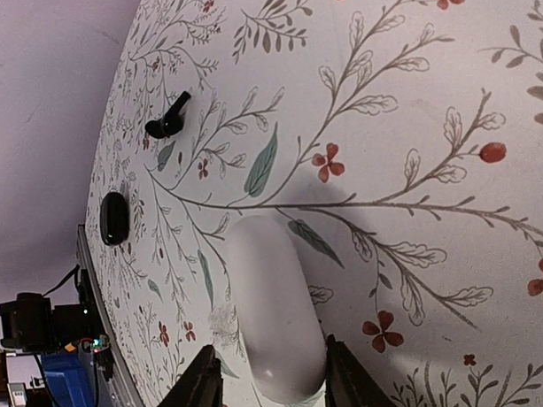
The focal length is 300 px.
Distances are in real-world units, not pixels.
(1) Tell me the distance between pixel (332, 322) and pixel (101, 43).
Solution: About 53.2 centimeters.
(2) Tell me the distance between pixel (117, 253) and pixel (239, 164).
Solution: About 22.9 centimeters.
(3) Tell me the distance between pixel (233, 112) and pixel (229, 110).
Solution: About 0.4 centimeters.
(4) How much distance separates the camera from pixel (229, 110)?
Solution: It's about 15.5 centimeters away.
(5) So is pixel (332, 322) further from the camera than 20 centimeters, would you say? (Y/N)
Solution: N
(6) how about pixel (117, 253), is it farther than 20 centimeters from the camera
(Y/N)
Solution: Y
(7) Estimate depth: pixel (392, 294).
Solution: Roughly 8.7 centimeters from the viewpoint.
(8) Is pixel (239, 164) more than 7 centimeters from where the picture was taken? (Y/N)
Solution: Y
